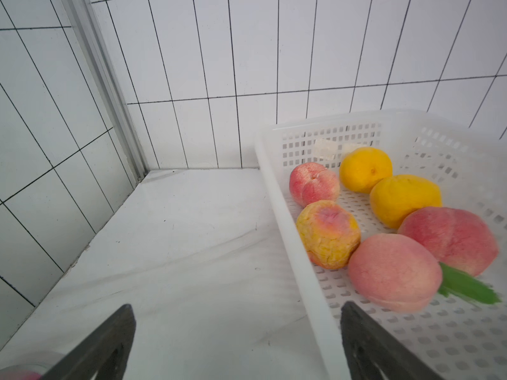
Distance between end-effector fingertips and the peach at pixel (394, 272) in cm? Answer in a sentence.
The fingertips are 16.1 cm from the peach at pixel (394, 272).
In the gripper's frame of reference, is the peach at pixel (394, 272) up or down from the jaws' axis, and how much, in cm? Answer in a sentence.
The up/down offset of the peach at pixel (394, 272) from the tool axis, in gripper coordinates, is 4.9 cm down.
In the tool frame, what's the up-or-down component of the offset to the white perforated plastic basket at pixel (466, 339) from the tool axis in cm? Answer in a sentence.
Move 10.3 cm down.
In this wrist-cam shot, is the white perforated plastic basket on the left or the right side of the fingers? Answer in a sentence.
For the white perforated plastic basket, it's right.
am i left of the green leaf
Yes
